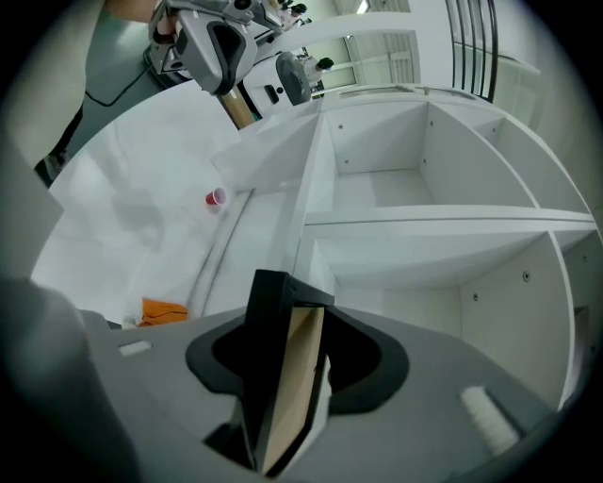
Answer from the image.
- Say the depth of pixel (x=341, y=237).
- 0.124 m
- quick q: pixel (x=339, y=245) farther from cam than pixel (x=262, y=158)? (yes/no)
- No
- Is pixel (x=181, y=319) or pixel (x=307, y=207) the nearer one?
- Pixel (x=307, y=207)
